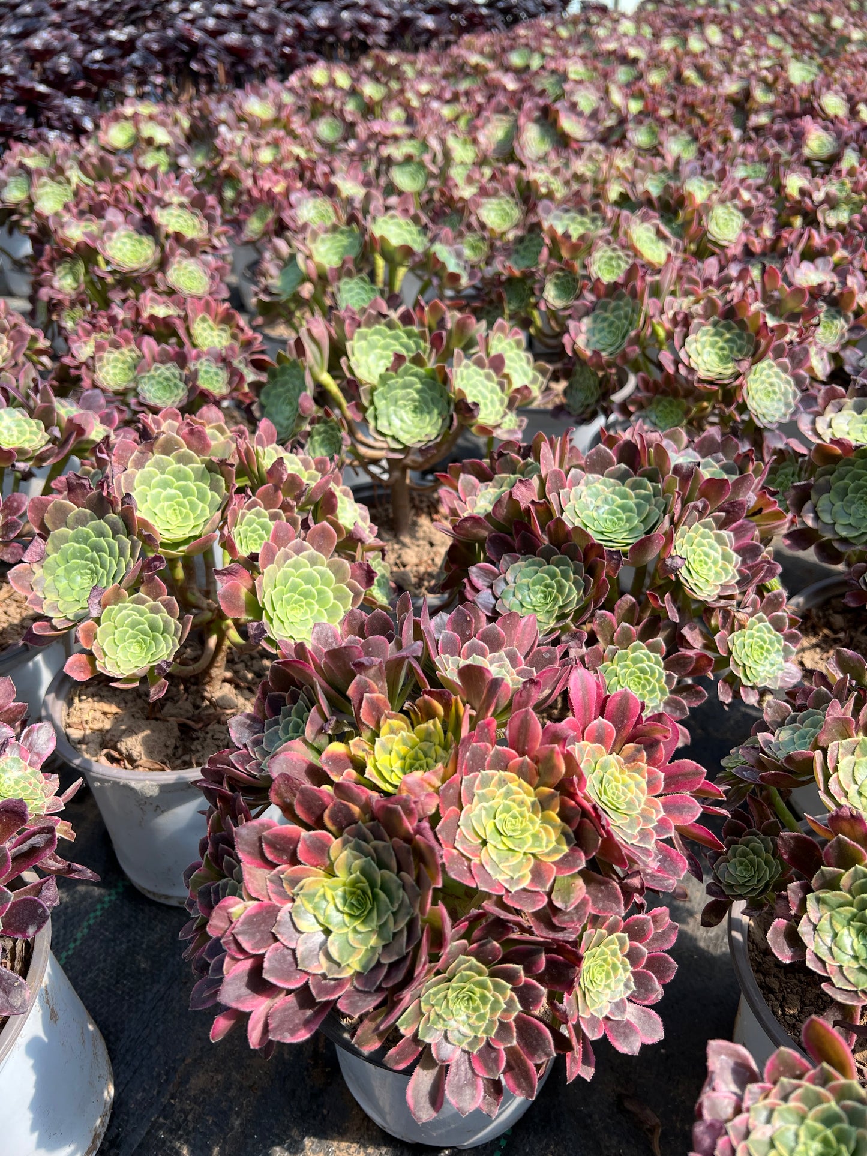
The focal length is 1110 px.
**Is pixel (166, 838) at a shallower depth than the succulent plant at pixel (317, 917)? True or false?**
false

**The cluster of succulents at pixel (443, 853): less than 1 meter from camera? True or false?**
true

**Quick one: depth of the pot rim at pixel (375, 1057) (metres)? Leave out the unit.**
0.610

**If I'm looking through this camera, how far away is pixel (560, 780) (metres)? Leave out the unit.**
0.559

